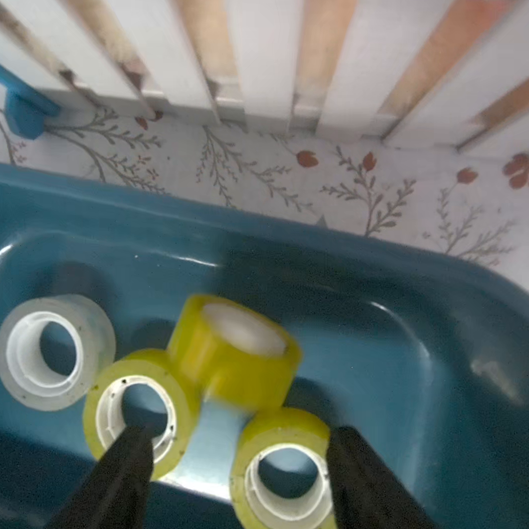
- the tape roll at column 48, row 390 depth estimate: 14.8 centimetres
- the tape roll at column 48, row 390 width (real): 4.6 centimetres
